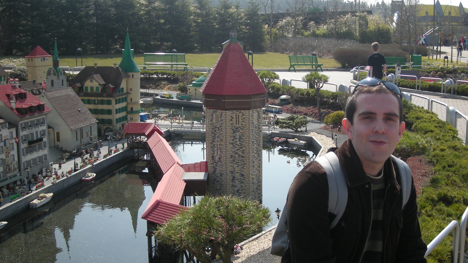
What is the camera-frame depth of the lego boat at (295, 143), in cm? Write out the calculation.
Edges: (287, 141), (306, 143)
True span parallel to the image plane ≈ 33.9 cm
Span in the image = √((306 − 287)² + (143 − 141)²) = 19 px
Focal length ≈ 520 px
Depth = focal length × true span ÷ span in the image = 520 × 33.9 ÷ 19 = 927.8 cm
